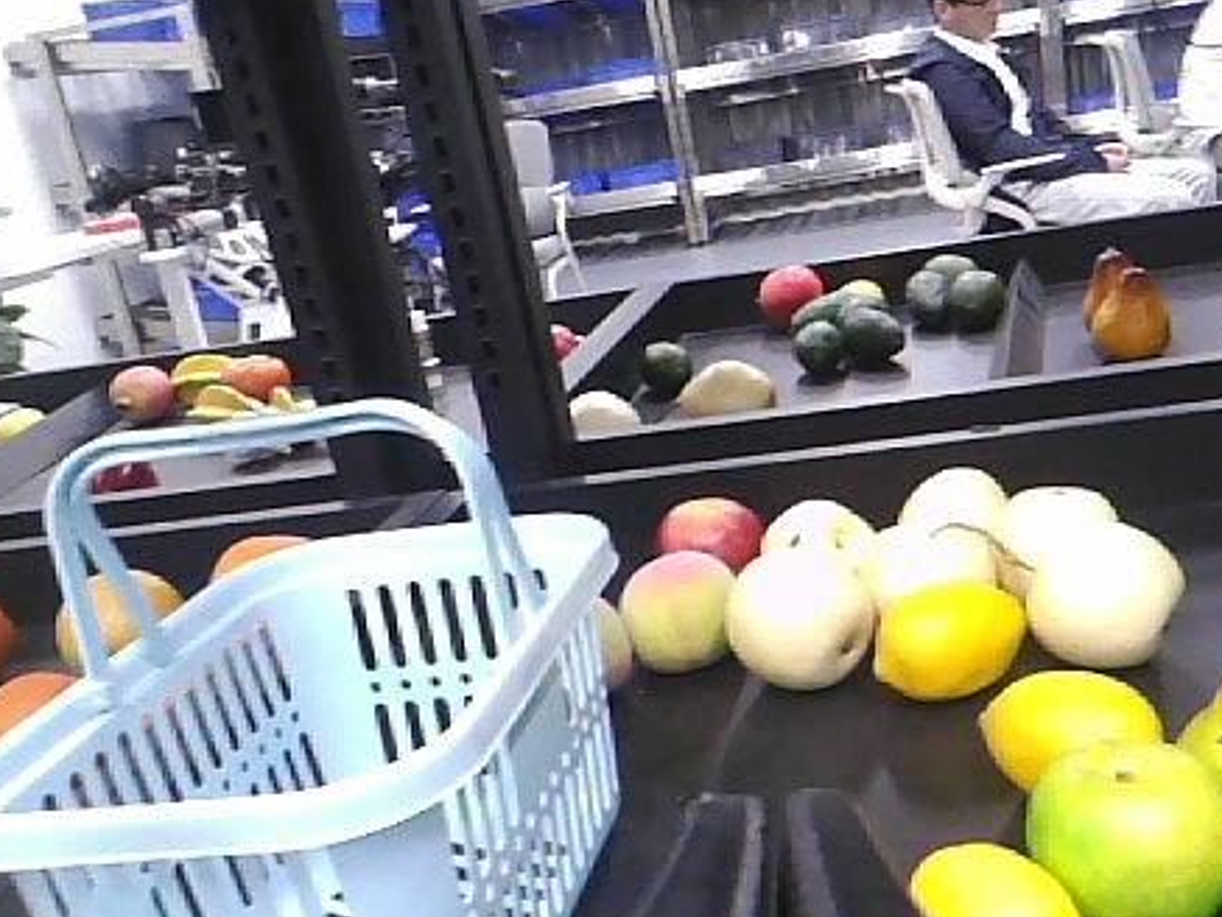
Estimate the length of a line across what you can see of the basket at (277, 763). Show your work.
True span ≈ 22.6 cm
Opposite edges: (72, 689), (585, 875)
Apparent span = √((585 - 72)² + (875 - 689)²) = 546 px
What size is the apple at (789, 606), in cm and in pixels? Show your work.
True span ≈ 8.3 cm
Opposite edges: (748, 565), (851, 668)
Apparent span = √((851 - 748)² + (668 - 565)²) = 146 px
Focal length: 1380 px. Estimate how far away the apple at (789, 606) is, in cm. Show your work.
Depth = focal length × true span / apparent span = 1380 × 8.3 / 146 = 78.5 cm
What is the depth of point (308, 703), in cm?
71.0
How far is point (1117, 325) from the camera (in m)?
1.316
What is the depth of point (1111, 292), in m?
1.333
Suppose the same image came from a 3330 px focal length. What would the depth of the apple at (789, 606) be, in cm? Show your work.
Depth = focal length × true span / apparent span = 3330 × 8.3 / 146 = 189.3 cm
